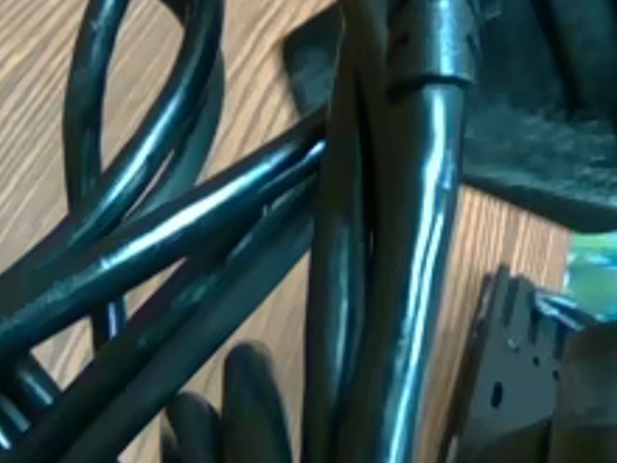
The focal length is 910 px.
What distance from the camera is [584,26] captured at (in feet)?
0.51

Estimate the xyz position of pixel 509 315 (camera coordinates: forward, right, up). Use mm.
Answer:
(537, 117, -49)

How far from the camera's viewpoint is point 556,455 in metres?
0.37

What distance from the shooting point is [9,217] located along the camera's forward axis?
435mm

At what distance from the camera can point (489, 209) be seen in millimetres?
606

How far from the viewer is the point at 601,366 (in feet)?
1.22

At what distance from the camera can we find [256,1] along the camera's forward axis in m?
0.59

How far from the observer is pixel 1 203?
43.5cm

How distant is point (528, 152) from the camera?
14.7 centimetres

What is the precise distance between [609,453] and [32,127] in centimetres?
31.0

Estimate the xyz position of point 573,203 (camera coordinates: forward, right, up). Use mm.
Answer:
(151, 44, 5)

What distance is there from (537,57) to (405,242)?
0.09m

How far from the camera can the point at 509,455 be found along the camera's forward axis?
42.3cm

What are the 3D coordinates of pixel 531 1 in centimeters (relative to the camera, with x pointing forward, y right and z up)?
(15.6, 3.8, 4.0)
